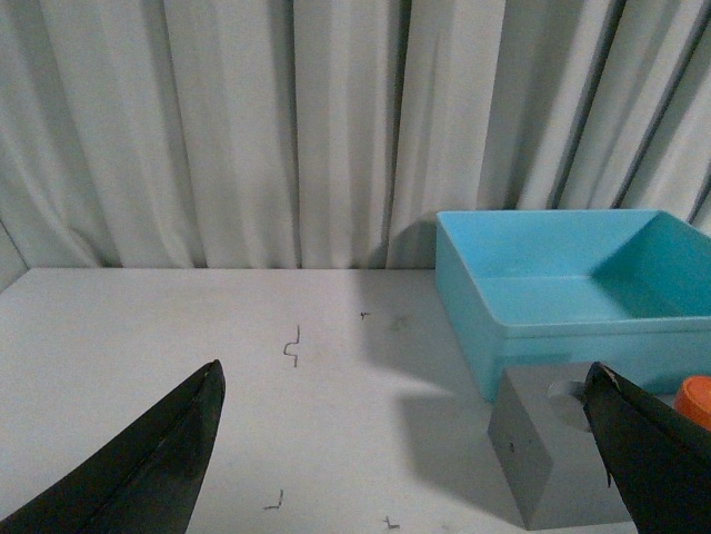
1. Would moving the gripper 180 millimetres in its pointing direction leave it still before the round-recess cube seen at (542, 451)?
no
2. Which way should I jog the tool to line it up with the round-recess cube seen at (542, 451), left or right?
Should be right.
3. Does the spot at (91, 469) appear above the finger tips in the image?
No.
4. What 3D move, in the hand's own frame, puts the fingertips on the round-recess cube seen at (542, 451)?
It's 117 millimetres right, 181 millimetres down and 118 millimetres forward.
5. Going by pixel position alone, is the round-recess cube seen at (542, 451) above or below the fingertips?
The round-recess cube seen at (542, 451) appears below the fingertips in the photo.
